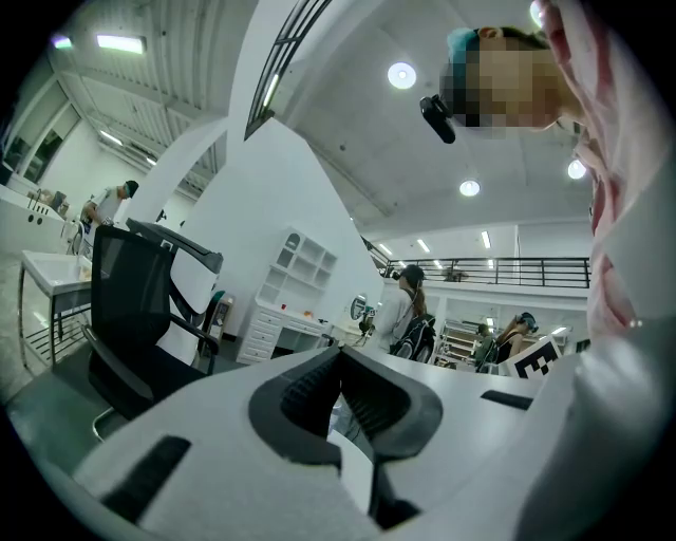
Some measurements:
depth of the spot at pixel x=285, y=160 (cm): 230
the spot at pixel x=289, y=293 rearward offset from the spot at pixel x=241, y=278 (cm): 31
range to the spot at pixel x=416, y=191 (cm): 530
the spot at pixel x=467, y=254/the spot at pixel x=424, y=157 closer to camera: spot at pixel x=424, y=157
